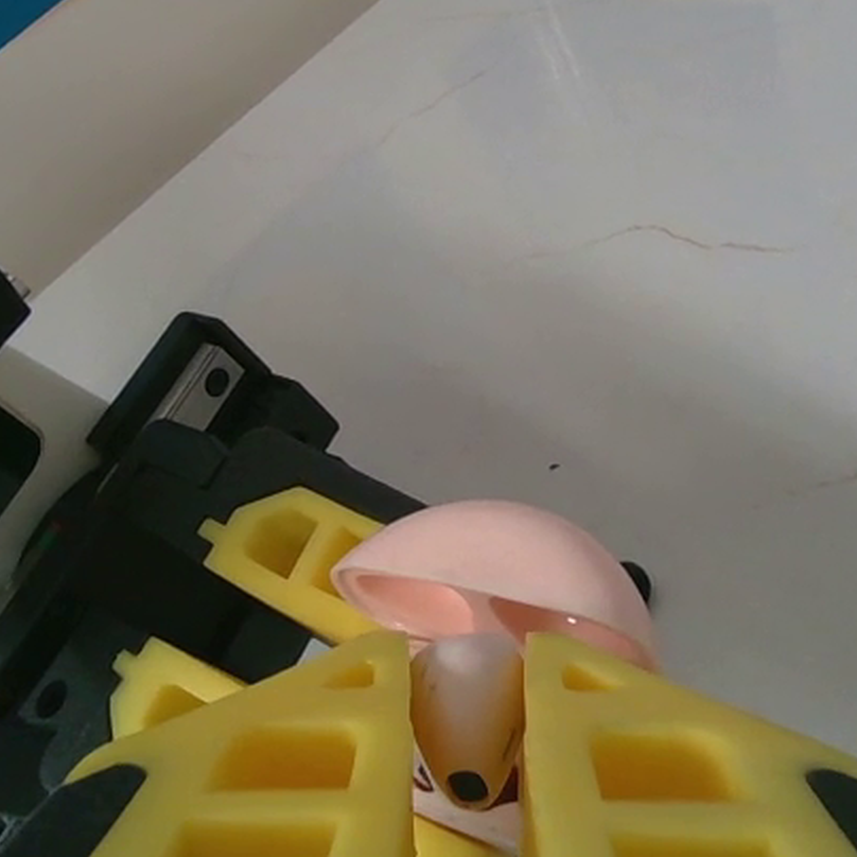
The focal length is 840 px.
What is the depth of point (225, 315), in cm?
48.6
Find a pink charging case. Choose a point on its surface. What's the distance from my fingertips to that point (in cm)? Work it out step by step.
Where the fingertips would meet: pixel (472, 677), depth ≈ 9.4 cm
Pink charging case: pixel (471, 565), depth ≈ 10.2 cm
Forward = object depth - fingertip depth = 10.2 - 9.4 = 0.8 cm
Right of the fingertips ≈ 0.0 cm
Down from the fingertips ≈ -1.1 cm
Total distance = √(forward² + right² + down²) = √(0.8² + 0.0² + (-1.1)²) = 1.4 cm
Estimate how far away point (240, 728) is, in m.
0.070
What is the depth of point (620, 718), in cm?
7.1
